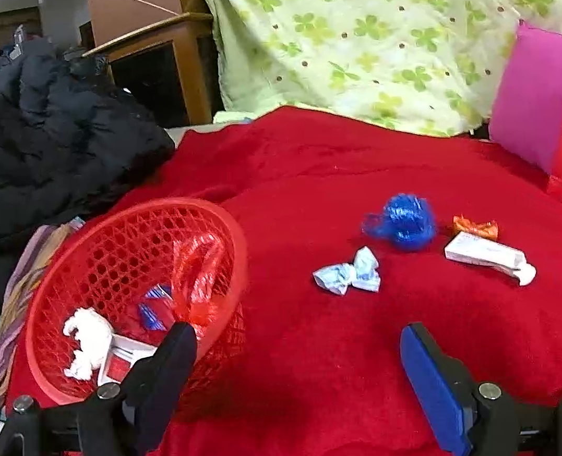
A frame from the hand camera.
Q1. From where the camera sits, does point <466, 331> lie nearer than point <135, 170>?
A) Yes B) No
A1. A) Yes

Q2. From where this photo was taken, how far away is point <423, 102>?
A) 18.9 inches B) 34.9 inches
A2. B) 34.9 inches

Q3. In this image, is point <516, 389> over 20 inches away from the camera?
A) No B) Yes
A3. A) No

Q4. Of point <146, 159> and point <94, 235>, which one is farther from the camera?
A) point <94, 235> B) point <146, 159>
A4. B) point <146, 159>

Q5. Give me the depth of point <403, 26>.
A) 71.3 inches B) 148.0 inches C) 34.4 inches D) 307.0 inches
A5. C) 34.4 inches

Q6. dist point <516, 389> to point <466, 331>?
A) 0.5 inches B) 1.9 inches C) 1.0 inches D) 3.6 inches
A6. D) 3.6 inches

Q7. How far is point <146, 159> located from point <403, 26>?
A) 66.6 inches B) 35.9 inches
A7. B) 35.9 inches

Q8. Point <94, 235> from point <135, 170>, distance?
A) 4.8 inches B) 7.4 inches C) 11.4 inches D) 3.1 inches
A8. C) 11.4 inches

